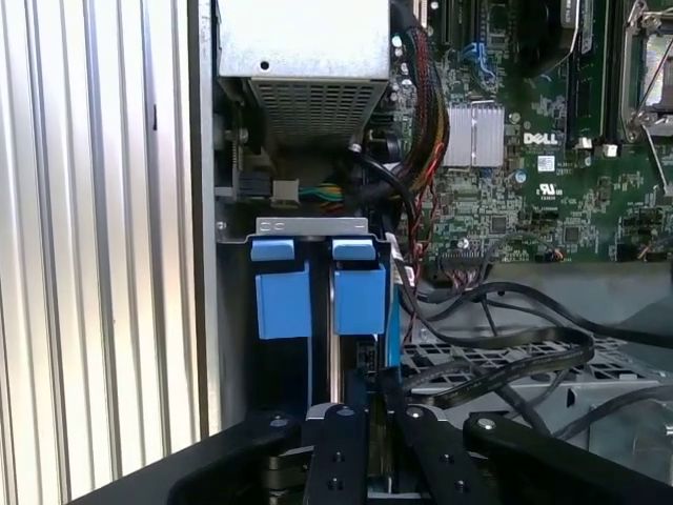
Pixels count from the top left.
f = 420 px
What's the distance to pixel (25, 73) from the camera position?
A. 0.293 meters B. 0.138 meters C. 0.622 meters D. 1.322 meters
A. 0.293 meters
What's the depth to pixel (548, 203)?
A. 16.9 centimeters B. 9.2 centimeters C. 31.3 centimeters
C. 31.3 centimeters
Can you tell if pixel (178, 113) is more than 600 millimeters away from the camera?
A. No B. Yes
A. No
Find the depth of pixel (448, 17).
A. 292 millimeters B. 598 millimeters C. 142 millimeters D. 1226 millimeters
A. 292 millimeters
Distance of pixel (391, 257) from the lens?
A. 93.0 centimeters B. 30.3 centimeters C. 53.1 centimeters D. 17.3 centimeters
D. 17.3 centimeters
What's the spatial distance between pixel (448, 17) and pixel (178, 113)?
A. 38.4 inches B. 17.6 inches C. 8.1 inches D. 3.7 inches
C. 8.1 inches
